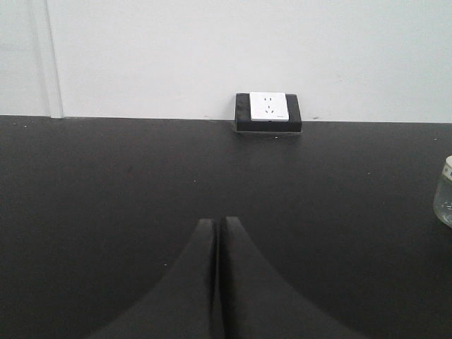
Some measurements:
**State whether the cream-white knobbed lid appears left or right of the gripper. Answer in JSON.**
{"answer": "right"}

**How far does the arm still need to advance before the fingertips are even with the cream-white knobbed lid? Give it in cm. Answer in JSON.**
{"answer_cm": 28.8}

